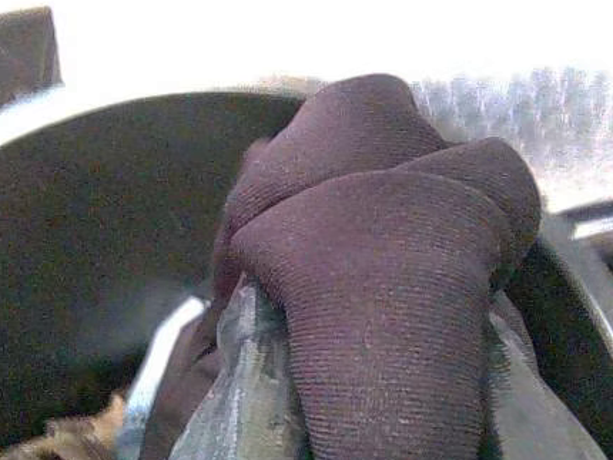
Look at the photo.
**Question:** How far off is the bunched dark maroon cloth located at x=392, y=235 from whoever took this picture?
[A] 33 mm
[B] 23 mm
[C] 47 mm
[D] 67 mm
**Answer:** D

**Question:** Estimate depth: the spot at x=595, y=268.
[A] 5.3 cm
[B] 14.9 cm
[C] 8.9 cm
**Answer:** B

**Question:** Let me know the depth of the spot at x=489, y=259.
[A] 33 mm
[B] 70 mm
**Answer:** B

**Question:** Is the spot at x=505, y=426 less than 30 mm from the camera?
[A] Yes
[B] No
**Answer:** B

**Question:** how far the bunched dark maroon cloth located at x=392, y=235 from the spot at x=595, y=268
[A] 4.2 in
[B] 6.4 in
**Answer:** A

